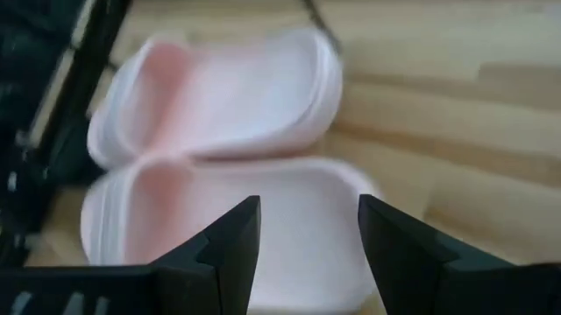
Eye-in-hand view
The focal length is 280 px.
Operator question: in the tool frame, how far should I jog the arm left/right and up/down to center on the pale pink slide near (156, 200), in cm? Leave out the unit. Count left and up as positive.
[9.8, -3.7]

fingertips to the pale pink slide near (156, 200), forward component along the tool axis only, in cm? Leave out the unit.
7.0

